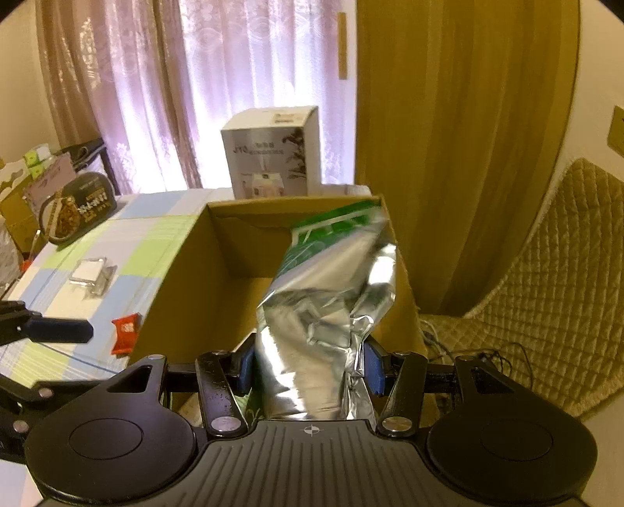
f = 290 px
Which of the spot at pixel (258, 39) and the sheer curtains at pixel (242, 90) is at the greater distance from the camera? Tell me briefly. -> It would be the sheer curtains at pixel (242, 90).
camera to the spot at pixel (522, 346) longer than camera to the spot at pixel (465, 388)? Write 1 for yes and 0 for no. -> 1
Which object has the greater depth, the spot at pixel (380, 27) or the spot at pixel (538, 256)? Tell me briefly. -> The spot at pixel (538, 256).
